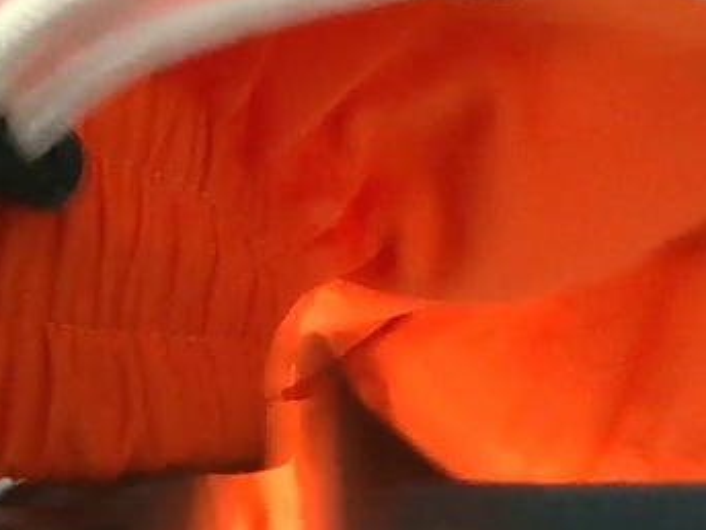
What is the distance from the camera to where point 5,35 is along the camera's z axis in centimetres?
7.8

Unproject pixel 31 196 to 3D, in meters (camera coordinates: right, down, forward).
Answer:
(-0.034, -0.007, 0.083)

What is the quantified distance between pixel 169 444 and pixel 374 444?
2.4cm

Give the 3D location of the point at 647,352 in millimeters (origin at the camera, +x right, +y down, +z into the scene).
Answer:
(80, 24, 225)

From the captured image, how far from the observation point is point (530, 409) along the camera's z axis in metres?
0.243

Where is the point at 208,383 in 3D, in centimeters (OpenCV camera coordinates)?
(-1.8, 1.5, 10.1)

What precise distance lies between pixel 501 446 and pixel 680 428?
5.1 cm

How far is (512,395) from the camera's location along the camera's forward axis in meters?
0.243

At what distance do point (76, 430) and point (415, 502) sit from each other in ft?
0.191

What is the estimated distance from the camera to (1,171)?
0.260 feet

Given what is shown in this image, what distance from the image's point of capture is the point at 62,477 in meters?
0.079

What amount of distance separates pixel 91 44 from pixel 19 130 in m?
0.012

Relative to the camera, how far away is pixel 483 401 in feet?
0.808

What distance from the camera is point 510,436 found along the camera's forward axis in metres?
0.247

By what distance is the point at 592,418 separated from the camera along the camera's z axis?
0.236 metres

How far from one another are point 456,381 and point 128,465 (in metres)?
0.172

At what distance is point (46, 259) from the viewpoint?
0.085m
